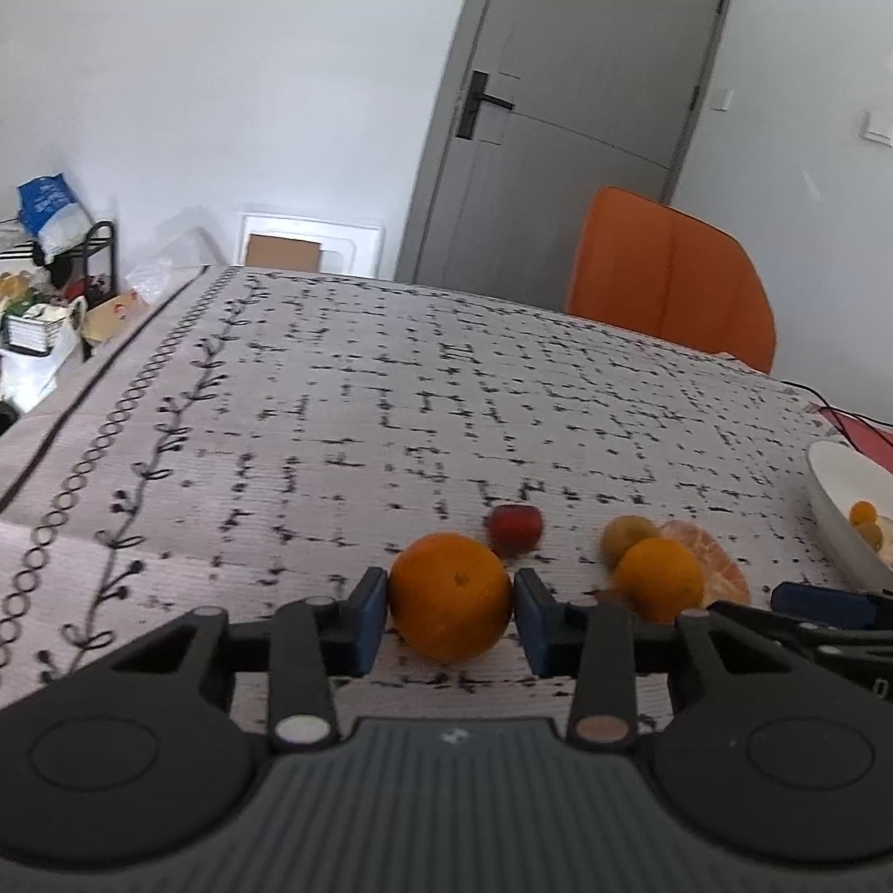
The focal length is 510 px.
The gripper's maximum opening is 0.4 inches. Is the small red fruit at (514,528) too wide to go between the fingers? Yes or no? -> Yes.
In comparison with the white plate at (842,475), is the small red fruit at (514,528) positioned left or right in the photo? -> left
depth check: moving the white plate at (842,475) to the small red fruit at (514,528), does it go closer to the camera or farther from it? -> closer
